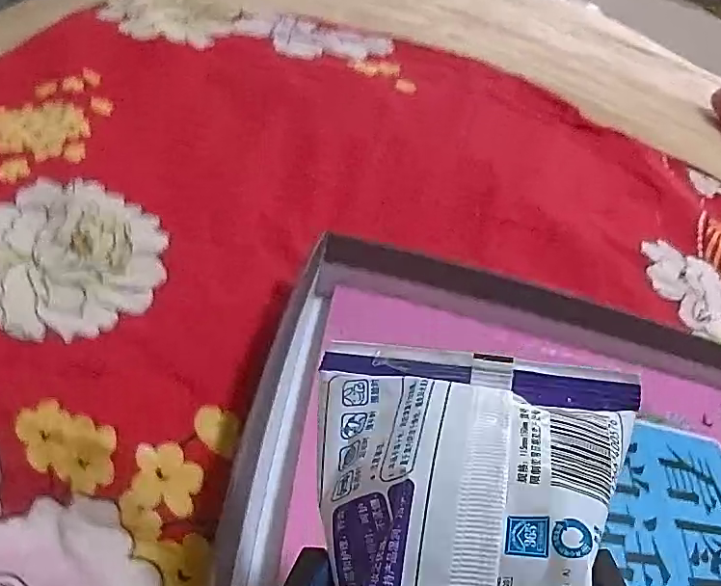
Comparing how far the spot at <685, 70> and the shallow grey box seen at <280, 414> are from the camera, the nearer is the shallow grey box seen at <280, 414>.
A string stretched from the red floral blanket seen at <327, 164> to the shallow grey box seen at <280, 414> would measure 203 mm.
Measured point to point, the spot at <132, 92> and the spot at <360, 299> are 242 mm apart.
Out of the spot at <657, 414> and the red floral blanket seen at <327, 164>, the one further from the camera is the red floral blanket seen at <327, 164>.
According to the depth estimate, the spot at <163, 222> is 299 mm from the camera.
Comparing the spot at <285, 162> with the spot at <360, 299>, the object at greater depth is the spot at <285, 162>.
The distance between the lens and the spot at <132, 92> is 391 mm.
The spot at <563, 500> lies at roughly 101 mm from the camera.
